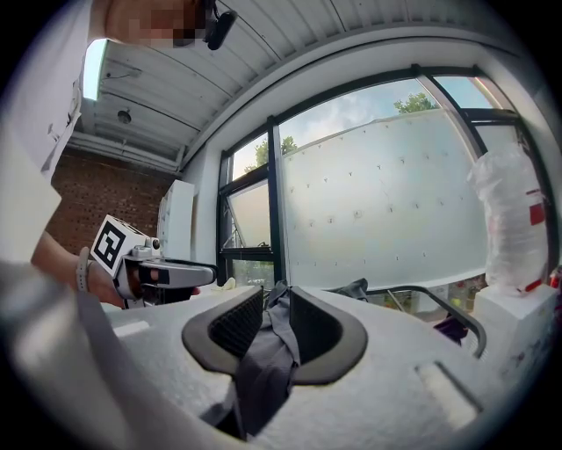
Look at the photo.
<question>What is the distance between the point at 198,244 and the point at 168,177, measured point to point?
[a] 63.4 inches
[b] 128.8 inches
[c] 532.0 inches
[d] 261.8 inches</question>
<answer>[a]</answer>
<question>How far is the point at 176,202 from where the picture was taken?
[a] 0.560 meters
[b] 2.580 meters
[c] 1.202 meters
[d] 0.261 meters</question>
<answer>[c]</answer>
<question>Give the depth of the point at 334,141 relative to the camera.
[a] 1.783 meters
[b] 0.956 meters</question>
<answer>[b]</answer>
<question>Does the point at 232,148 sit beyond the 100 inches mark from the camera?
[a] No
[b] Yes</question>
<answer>[a]</answer>
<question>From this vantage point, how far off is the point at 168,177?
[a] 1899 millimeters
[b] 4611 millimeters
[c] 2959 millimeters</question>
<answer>[a]</answer>
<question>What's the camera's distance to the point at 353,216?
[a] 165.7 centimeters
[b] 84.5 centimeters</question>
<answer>[b]</answer>
